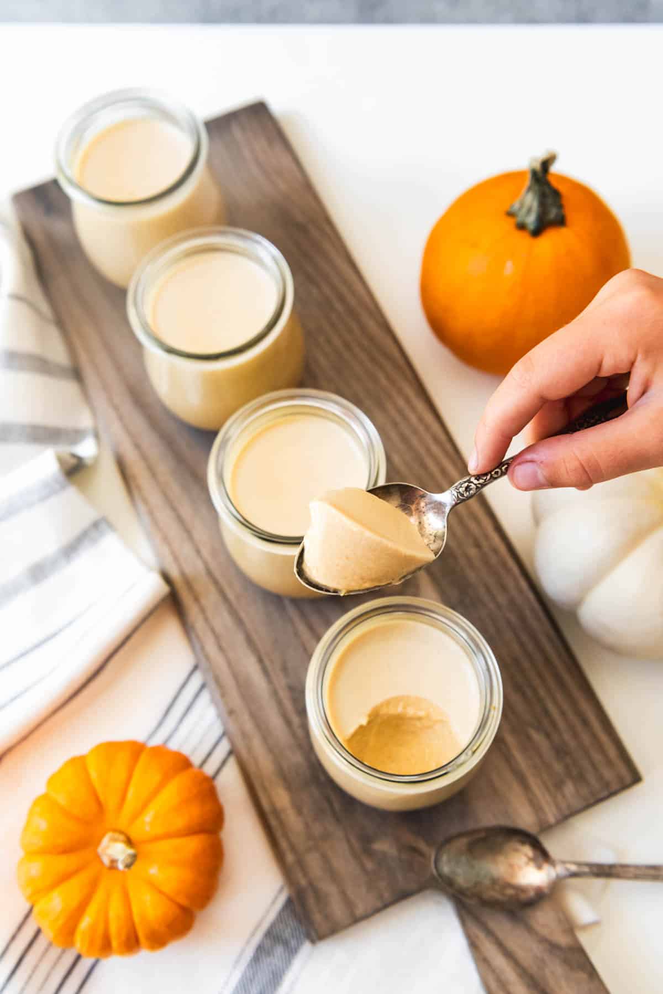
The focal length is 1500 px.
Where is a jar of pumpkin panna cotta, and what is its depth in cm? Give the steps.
Position in the image: (401, 703)
Opposite edges: (395, 810), (410, 597)
Apparent size = sqrt((410 - 395)^2 + (810 - 597)^2) = 214 px
Real size: about 7.7 cm
Distance from the camera = focal length * real size / apparent size = 1500 * 7.7 / 214 = 54.0 cm
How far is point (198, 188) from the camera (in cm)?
63.2
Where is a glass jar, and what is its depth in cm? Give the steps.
Position in the image: (398, 782)
Opposite edges: (391, 810), (415, 597)
Apparent size = sqrt((415 - 391)^2 + (810 - 597)^2) = 214 px
Real size: about 7.6 cm
Distance from the camera = focal length * real size / apparent size = 1500 * 7.6 / 214 = 53.3 cm
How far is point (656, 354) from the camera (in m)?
0.494
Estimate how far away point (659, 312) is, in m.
0.495
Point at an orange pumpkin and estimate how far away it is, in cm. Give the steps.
Position in the image: (516, 262)
Opposite edges: (438, 336), (593, 193)
Apparent size = sqrt((593 - 438)^2 + (336 - 193)^2) = 211 px
Real size: about 8.4 cm
Distance from the camera = focal length * real size / apparent size = 1500 * 8.4 / 211 = 59.7 cm
